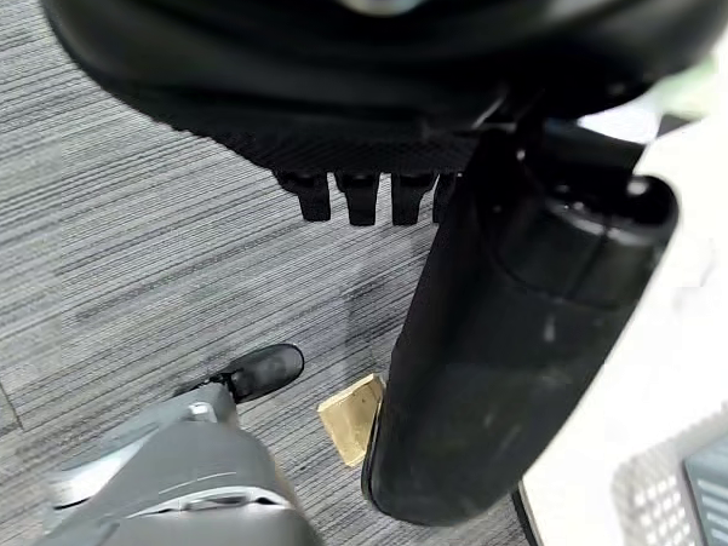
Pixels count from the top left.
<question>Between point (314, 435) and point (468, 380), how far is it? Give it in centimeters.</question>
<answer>58.8 centimeters</answer>
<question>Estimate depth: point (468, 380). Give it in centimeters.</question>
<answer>6.4 centimeters</answer>
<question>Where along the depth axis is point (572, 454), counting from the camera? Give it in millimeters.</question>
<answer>265 millimeters</answer>
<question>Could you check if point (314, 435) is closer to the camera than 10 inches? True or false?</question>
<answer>False</answer>
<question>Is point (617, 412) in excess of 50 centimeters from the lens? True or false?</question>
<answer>False</answer>
